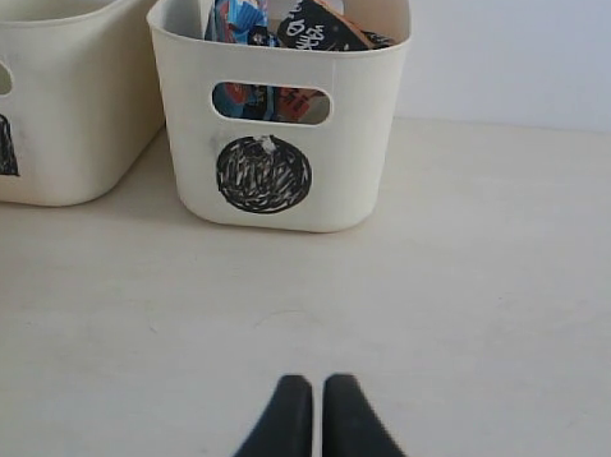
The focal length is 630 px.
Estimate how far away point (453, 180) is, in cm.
55.8
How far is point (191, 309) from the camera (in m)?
0.40
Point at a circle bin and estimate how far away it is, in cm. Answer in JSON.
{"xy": [339, 152], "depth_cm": 42.8}
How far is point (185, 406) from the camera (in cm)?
33.8
